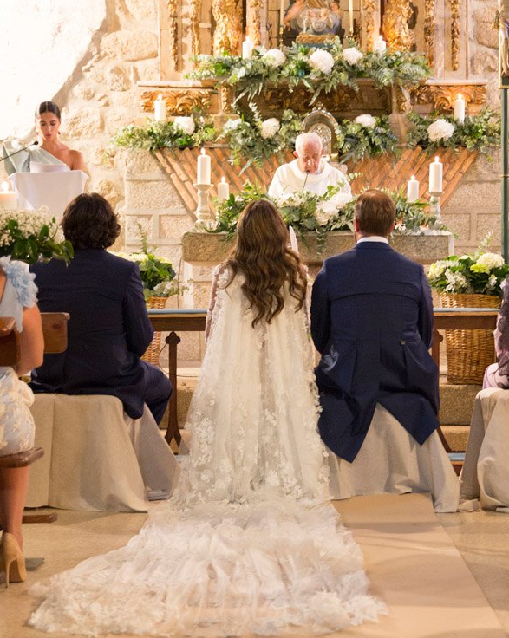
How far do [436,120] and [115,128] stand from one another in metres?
3.02

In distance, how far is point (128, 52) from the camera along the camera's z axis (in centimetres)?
1110

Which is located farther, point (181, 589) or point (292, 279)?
point (292, 279)

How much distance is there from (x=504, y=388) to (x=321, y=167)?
3.68 m

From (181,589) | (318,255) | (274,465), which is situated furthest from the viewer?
(318,255)

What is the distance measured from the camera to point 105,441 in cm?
563

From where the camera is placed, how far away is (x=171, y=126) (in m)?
10.4

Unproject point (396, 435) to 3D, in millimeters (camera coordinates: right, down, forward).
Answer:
(693, 568, 5711)

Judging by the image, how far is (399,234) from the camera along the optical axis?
24.1 ft

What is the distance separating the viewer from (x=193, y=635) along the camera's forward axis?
3655 mm

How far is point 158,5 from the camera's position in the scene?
11.0 m

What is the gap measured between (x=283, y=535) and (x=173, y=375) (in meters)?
2.53

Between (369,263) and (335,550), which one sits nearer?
(335,550)

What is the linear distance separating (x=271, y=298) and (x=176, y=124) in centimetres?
517

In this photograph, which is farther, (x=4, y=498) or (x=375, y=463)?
(x=375, y=463)

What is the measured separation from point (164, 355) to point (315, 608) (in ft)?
21.7

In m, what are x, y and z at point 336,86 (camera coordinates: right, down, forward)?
(0.72, -2.02, 10.28)

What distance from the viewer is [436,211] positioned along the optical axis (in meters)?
7.91

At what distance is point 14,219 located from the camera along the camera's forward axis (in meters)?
4.92

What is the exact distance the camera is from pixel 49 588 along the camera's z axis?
414 centimetres

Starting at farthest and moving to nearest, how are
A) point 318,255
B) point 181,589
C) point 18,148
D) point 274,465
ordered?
point 18,148, point 318,255, point 274,465, point 181,589

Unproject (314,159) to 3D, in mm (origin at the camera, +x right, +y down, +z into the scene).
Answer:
(430, -1148, 8471)

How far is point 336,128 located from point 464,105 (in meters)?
1.31
